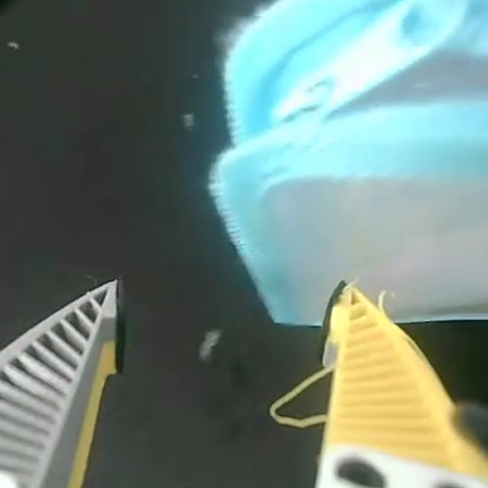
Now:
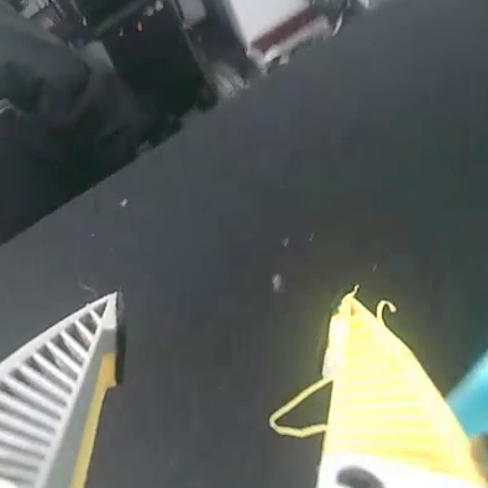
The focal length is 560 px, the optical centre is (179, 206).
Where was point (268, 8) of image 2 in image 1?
out of view
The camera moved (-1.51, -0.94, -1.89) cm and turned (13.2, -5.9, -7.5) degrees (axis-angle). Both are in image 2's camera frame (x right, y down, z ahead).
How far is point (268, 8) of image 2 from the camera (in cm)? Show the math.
Match in image 1: out of view, so can't triangulate
Depth ≈ 162.7 cm
